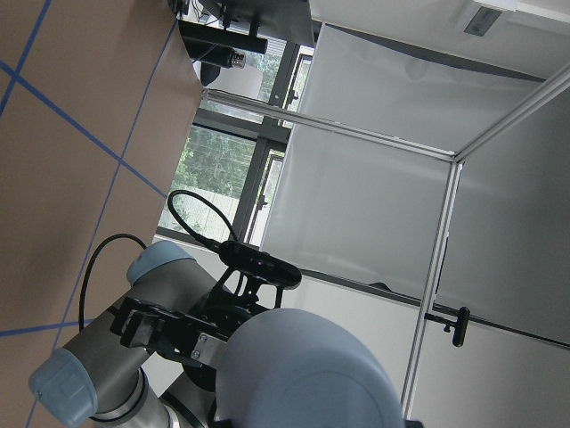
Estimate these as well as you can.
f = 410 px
Tell me the distance from the viewpoint to the surface at [542, 60]. Tell me briefly. In this image, the depth of the surface at [542, 60] is roughly 274.0 cm.
Tell me the distance from the viewpoint to the surface at [51, 299]. Tell me briefly. In this image, the depth of the surface at [51, 299] is roughly 86.0 cm.
Tell me the distance from the viewpoint to the surface at [296, 415]. Tell me briefly. In this image, the depth of the surface at [296, 415] is roughly 15.9 cm.
Tell me the distance from the viewpoint to the surface at [85, 135]. Tell me briefly. In this image, the depth of the surface at [85, 135] is roughly 82.0 cm.
Tell me the distance from the viewpoint to the surface at [412, 78]. Tell me briefly. In this image, the depth of the surface at [412, 78] is roughly 296.0 cm.
